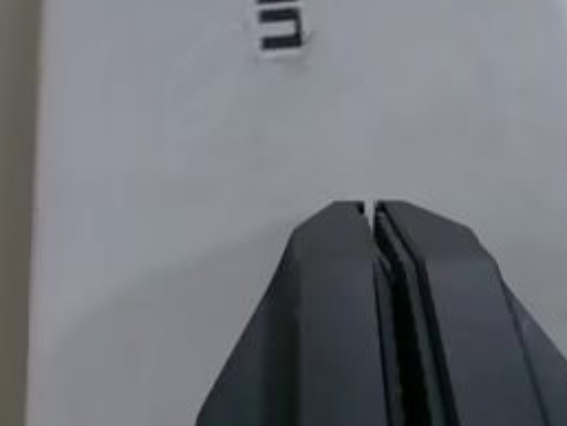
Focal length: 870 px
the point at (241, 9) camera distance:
124 millimetres
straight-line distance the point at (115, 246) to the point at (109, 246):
1 millimetre
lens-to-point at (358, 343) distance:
68 millimetres
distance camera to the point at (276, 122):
115 millimetres
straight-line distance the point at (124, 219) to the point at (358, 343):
58 millimetres
